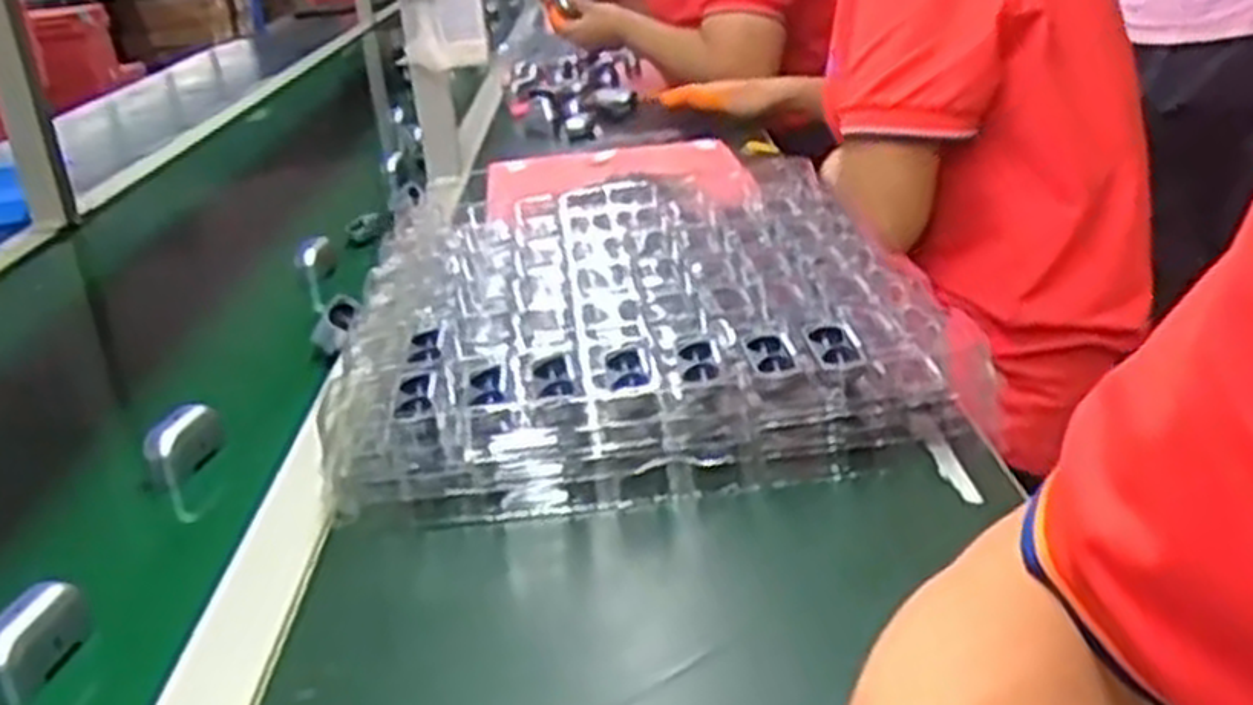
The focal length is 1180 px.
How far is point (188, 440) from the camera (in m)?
0.680
